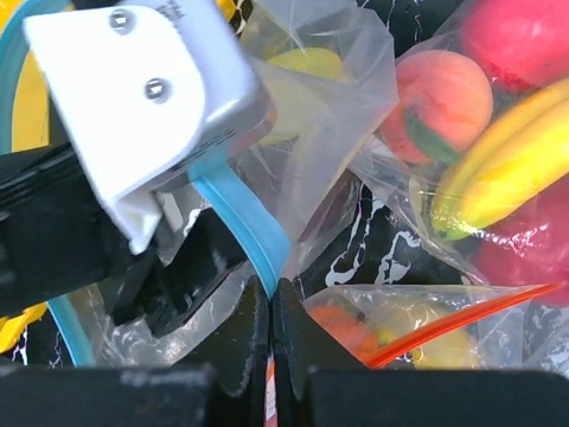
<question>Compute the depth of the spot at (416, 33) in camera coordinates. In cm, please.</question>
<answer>36.2 cm from the camera.</answer>
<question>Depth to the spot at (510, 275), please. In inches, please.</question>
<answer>Somewhere near 11.1 in.</answer>
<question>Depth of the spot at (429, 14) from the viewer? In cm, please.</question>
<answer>Depth: 36.0 cm.</answer>
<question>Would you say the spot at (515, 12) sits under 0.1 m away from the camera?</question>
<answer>no</answer>
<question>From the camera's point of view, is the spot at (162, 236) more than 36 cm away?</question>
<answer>no</answer>
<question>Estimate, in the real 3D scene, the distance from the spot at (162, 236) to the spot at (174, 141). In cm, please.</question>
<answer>Approximately 5.8 cm.</answer>
